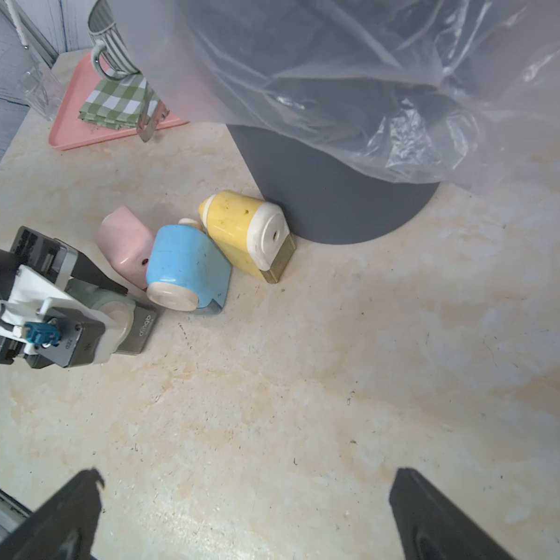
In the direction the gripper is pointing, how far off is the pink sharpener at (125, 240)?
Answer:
9.5 in.
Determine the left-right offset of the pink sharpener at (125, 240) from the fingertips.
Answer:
Left 5.0 in.
